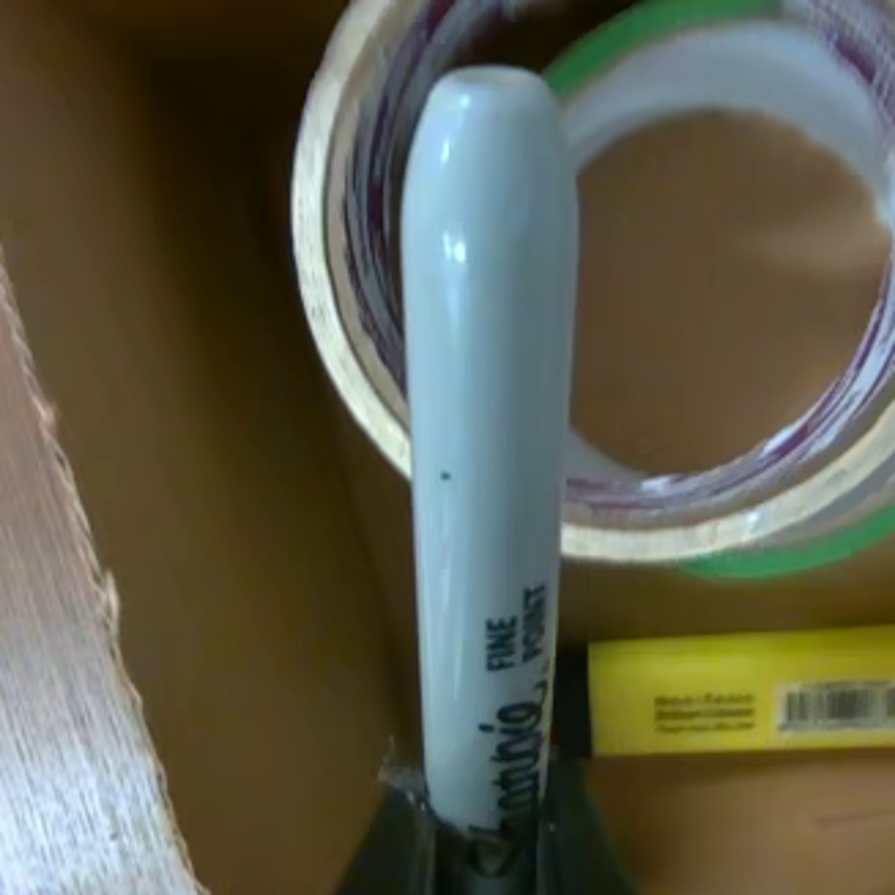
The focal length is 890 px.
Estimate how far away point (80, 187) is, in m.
0.117
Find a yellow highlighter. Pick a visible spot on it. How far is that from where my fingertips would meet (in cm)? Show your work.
Where the fingertips would meet: pixel (490, 817), depth ≈ 9.5 cm
Yellow highlighter: pixel (888, 685), depth ≈ 18.1 cm
Ahead = object depth - fingertip depth = 18.1 - 9.5 = 8.6 cm
Right of the fingertips ≈ 8.1 cm
Down from the fingertips ≈ 0.5 cm
Distance = √(ahead² + right² + down²) = √(8.6² + 8.1² + 0.5²) = 11.8 cm
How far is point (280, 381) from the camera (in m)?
0.181
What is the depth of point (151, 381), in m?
0.126
